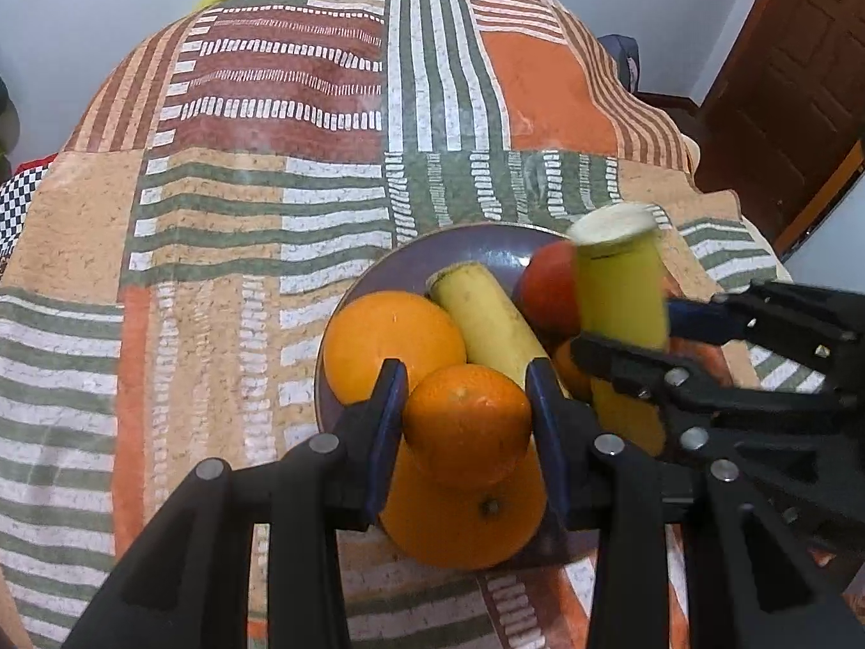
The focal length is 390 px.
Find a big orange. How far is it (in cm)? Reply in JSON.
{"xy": [402, 326], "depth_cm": 15.7}
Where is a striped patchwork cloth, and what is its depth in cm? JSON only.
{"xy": [292, 133], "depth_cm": 25.8}
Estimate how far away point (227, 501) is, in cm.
5.5
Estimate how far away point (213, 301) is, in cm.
19.1
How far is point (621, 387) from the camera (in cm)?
11.9
